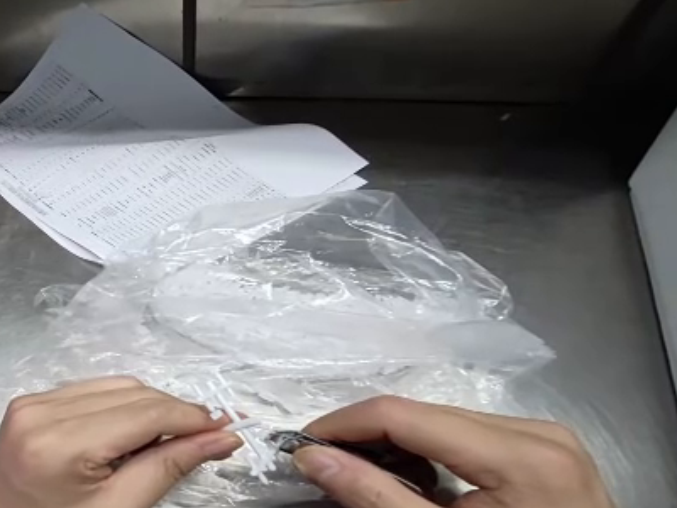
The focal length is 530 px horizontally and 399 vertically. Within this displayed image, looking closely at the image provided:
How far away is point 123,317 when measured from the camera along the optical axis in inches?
12.33

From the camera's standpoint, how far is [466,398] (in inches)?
12.86

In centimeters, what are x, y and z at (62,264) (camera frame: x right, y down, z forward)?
(-17.7, 0.2, 33.8)

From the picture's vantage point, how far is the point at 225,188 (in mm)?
419

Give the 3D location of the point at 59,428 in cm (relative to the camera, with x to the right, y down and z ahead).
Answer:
(-9.4, 8.3, 16.7)

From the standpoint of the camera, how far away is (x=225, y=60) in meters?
0.473

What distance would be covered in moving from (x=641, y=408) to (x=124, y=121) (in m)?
0.428

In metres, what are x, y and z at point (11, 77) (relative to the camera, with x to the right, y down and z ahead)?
(-0.285, -0.225, 0.467)

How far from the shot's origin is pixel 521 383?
35.1cm

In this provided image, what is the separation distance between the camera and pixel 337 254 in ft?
1.228

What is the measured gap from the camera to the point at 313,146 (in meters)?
0.450

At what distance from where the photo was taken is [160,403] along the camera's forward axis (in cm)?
19.5

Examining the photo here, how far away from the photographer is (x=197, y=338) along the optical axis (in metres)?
0.316
